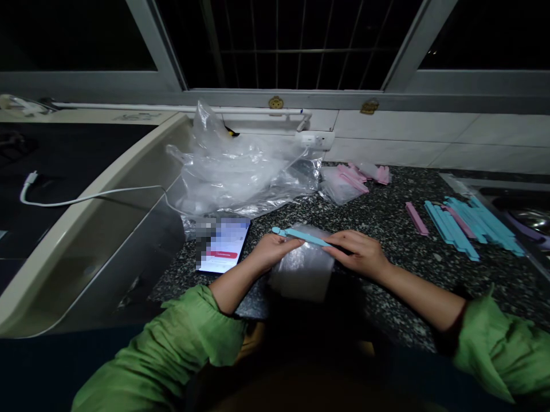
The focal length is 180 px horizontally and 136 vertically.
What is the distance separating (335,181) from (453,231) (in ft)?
0.980

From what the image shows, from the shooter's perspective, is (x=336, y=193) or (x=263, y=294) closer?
(x=263, y=294)

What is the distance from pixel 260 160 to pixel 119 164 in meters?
0.313

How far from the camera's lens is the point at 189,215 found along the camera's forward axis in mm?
441

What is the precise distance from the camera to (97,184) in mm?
255

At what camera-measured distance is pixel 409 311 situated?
0.961ft

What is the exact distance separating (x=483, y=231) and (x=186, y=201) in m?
0.687

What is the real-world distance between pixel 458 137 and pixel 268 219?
60.5cm

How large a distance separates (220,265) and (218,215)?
0.522 ft

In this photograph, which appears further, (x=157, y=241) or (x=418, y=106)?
(x=418, y=106)

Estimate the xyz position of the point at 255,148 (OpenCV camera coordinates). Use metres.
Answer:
(-0.065, -0.254, 0.597)

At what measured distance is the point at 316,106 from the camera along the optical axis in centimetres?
48.3

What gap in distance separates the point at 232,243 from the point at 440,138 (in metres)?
0.674

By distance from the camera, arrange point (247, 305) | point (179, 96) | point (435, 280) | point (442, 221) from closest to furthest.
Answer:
point (247, 305), point (435, 280), point (442, 221), point (179, 96)

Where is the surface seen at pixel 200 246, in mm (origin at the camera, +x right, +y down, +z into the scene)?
(-159, 113, 377)

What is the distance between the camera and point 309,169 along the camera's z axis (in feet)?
1.604

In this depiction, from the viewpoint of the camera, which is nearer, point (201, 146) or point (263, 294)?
point (263, 294)

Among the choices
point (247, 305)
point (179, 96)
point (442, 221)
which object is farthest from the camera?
point (179, 96)

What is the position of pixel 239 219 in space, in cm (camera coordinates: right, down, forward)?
(-8.4, 4.3, 42.3)

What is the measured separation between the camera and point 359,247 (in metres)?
0.284

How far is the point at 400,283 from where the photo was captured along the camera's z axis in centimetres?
27.6

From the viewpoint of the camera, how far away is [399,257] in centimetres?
36.4

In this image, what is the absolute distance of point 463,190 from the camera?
0.519 metres
